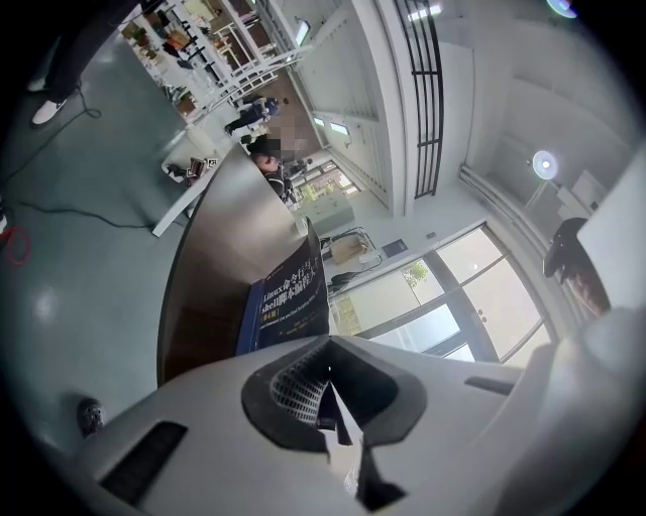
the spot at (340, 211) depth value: 334cm
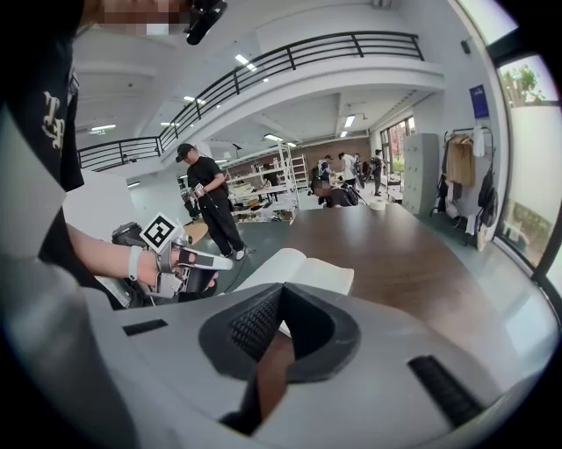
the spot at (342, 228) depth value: 70cm
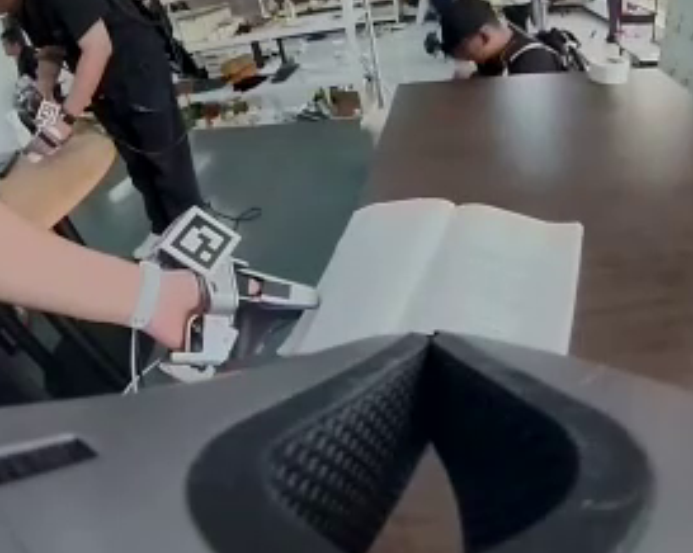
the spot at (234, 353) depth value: 46cm
